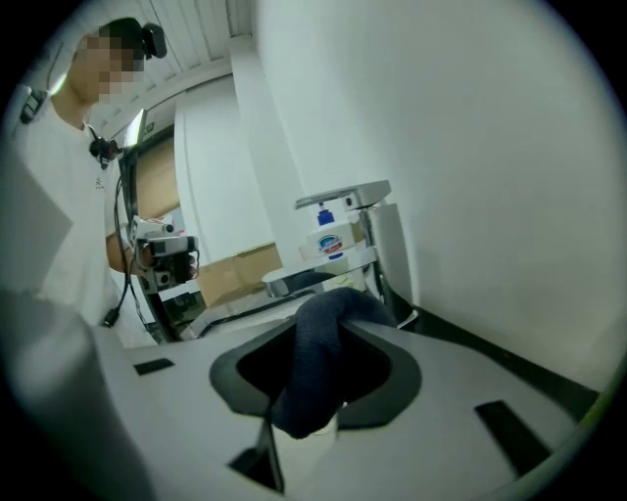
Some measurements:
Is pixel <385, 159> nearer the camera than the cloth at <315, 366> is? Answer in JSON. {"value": false}
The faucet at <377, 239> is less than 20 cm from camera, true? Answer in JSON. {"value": true}
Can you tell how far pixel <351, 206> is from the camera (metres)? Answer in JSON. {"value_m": 0.151}
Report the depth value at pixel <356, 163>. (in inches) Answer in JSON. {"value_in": 10.1}
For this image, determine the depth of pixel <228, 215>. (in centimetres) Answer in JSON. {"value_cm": 95.0}
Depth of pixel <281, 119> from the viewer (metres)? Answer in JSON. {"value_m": 0.639}
